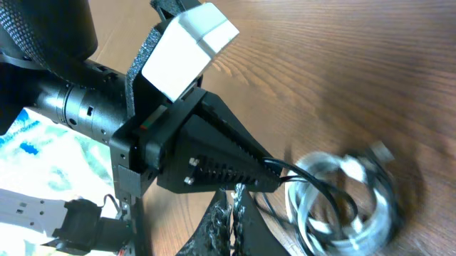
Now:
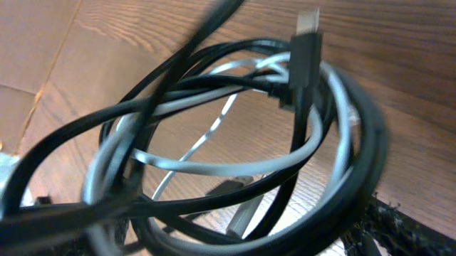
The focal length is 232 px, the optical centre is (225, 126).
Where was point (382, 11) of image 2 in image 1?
[419, 58]
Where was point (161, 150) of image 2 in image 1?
hidden
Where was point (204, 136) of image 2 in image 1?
hidden
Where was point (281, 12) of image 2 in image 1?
[336, 53]
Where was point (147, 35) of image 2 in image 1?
[229, 63]
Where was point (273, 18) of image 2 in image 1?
[328, 58]
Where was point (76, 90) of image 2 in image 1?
hidden
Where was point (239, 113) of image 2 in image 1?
[288, 130]
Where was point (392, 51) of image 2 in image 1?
[422, 92]
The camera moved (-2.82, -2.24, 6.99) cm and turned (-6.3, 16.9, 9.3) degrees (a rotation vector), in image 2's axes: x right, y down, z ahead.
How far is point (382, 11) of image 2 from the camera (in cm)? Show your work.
Match in image 1: (419, 58)
Lens distortion: small
Corrected for the turn = (419, 58) rotated by (6.3, -16.9, -9.3) degrees = (316, 21)
Parallax in x = 316 - 382 = -66 px
Pixels from centre = 316 - 225 = 91 px
Depth = (focal length × move right - pixels from centre × move ahead) / parallax = (232 × (-2.82) - 91 × 6.99) / (-66) = (-654.24 - 636.09) / (-66) = -1290.33 / (-66) = 19.6 cm
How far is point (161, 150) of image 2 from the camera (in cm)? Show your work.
Match in image 1: hidden, so can't triangulate
Estimated depth ≈ 32.4 cm
